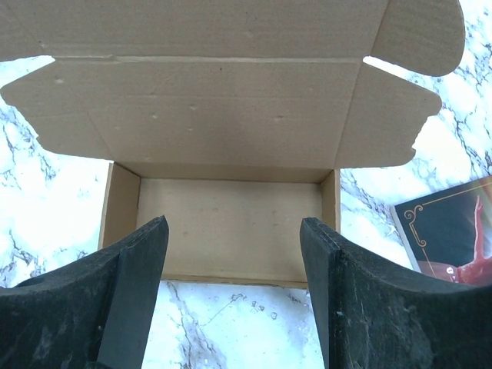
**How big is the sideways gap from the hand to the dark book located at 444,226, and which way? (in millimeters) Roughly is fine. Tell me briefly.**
Roughly 174mm right for the dark book located at 444,226.

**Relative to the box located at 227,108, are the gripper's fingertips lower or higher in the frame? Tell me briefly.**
In the frame, the gripper's fingertips appear lower than the box located at 227,108.

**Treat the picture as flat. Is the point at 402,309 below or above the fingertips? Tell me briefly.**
The point at 402,309 appears below the fingertips in the picture.

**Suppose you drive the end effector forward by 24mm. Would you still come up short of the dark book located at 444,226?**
yes

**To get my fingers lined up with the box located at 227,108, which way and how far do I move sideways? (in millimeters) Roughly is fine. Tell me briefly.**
4mm left, approximately.

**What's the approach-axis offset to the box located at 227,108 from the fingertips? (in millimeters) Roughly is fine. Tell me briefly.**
About 75mm along the axis.

